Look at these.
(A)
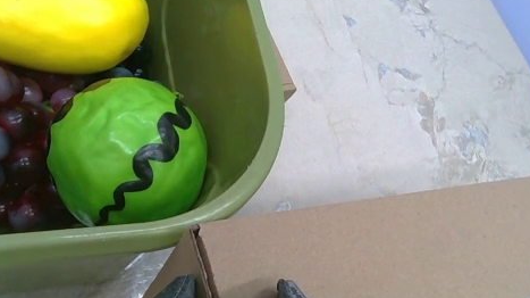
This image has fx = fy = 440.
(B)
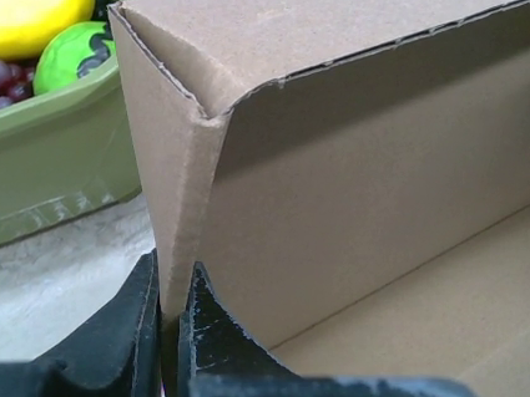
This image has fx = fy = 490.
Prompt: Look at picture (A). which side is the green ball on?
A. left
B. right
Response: A

